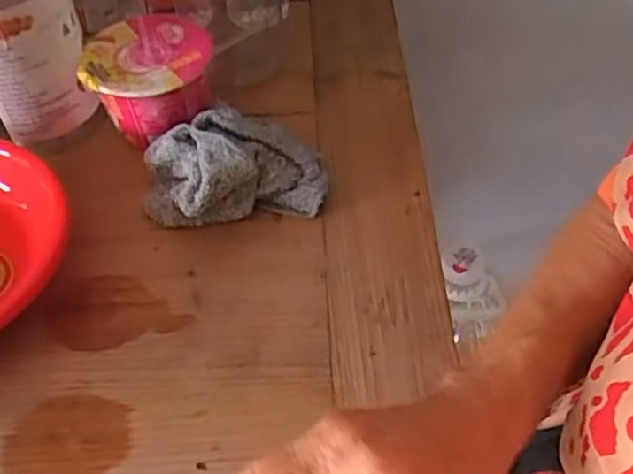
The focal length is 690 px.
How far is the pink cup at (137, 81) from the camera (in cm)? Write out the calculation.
Endpoints: (143, 15), (143, 150)
Actual span: about 10.6 cm
Span in pixels = 150 - 15 = 135 px
Distance from the camera = focal length * actual span / span in pixels = 690 * 10.6 / 135 = 54.2 cm
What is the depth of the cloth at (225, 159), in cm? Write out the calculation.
Endpoints: (145, 199), (327, 184)
Actual span: about 13.5 cm
Span in pixels = sqrt((327 - 145)^2 + (199 - 184)^2) = 183 px
Distance from the camera = focal length * actual span / span in pixels = 690 * 13.5 / 183 = 50.9 cm
